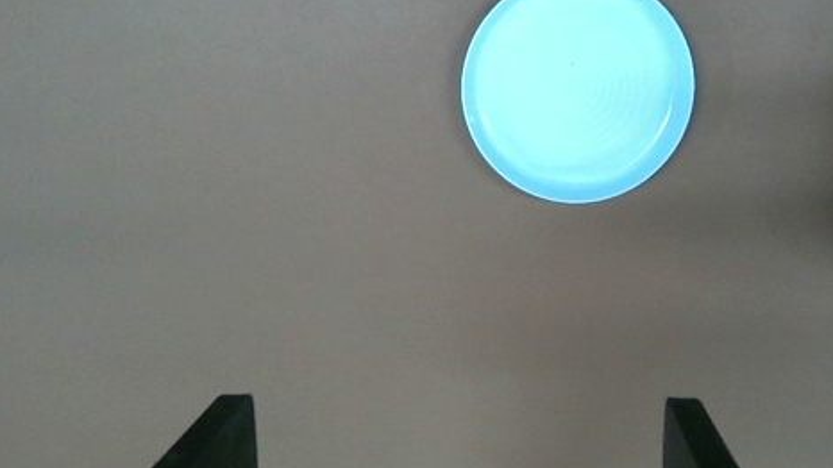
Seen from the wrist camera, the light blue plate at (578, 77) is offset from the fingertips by 2.8 in to the right.
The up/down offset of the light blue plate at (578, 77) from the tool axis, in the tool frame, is 4.2 in up.
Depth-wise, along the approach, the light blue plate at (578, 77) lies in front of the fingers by 16.3 in.
